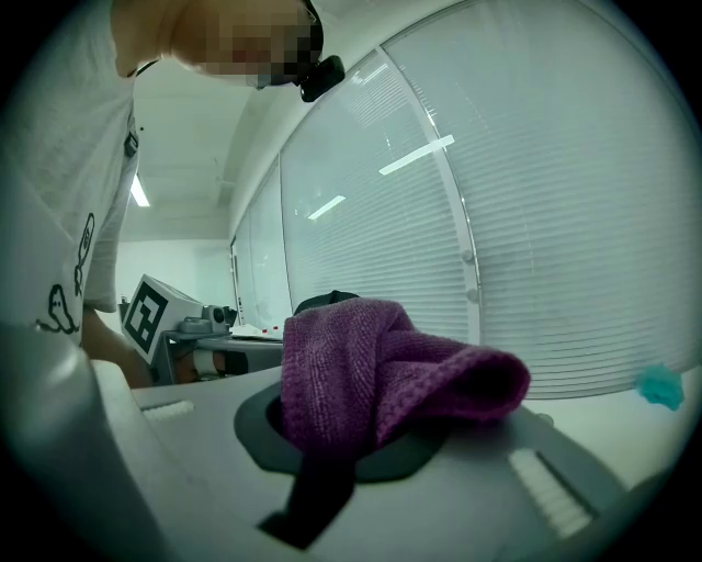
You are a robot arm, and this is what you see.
Prompt: Please report the distance between the lens and the spot at pixel <417, 314>. Reply in plain English.
Response: The scene depth at the spot at pixel <417, 314> is 55 centimetres.

Prompt: From the camera's point of view, how much farther is the spot at pixel <449, 204> than the spot at pixel <261, 356>? Reply in plain English.
Response: The range offset of the spot at pixel <449, 204> beyond the spot at pixel <261, 356> is 33 centimetres.

Prompt: Quick one: the spot at pixel <253, 213> or the spot at pixel <292, 215>, which is farther out from the camera? Reply in plain English.
Response: Of the spot at pixel <292, 215> and the spot at pixel <253, 213>, the more remote from the camera is the spot at pixel <253, 213>.

Prompt: What's the camera's distance to the spot at pixel <418, 147>? Reply in plain English.
Response: The camera sees the spot at pixel <418, 147> at a depth of 48 centimetres.

Prompt: Report the depth value at the spot at pixel <434, 257>. Reply in plain English.
Response: Relative to the camera, the spot at pixel <434, 257> sits at a depth of 50 centimetres.

